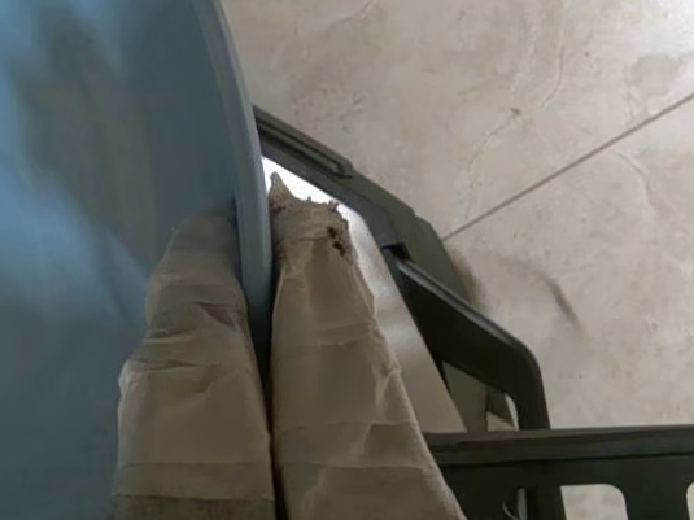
- Has the spot at pixel [457, 209] got more than 500 mm of space between it and the camera?
- Yes.
- which of the spot at pixel [550, 44] and the spot at pixel [12, 119] does the camera see from farther away
Reply in plain English.
- The spot at pixel [550, 44] is the farther one.
- From the camera, how far is the spot at pixel [494, 402]? Reply in plain English.
- 533 mm from the camera.
